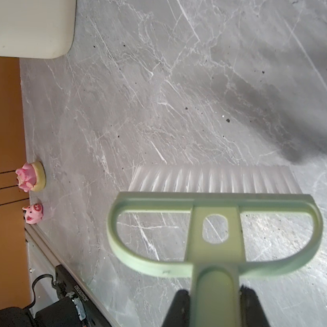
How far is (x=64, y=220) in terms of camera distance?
538 mm

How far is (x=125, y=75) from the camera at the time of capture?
318mm

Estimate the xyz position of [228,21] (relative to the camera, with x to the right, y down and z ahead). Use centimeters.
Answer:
(5.1, -10.3, 19.8)

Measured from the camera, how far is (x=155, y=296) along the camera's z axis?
340mm

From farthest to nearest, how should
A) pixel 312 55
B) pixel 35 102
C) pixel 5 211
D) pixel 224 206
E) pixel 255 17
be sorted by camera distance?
pixel 5 211 > pixel 35 102 > pixel 255 17 > pixel 312 55 > pixel 224 206

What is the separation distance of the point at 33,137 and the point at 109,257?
12.26 inches

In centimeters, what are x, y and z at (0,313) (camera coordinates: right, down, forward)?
(-23.9, 21.4, 47.5)

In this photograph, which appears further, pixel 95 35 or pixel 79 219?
pixel 79 219

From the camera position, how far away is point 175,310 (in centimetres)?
8.0

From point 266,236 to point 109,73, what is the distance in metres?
0.26

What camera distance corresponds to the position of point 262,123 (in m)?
0.19

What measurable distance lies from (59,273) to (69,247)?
7.7 cm

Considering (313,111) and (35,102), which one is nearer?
(313,111)

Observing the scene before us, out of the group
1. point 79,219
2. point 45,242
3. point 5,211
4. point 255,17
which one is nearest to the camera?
point 255,17

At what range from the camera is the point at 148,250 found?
336mm

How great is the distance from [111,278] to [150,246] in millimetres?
131

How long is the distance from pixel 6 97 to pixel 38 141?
0.14 meters

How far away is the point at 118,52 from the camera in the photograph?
32.0 cm

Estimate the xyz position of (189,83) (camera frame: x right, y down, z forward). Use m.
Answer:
(0.024, -0.068, 0.240)

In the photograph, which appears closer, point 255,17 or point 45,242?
point 255,17

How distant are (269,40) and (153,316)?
324 mm

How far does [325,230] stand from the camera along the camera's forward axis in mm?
164

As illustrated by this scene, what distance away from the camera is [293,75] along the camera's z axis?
0.16 m
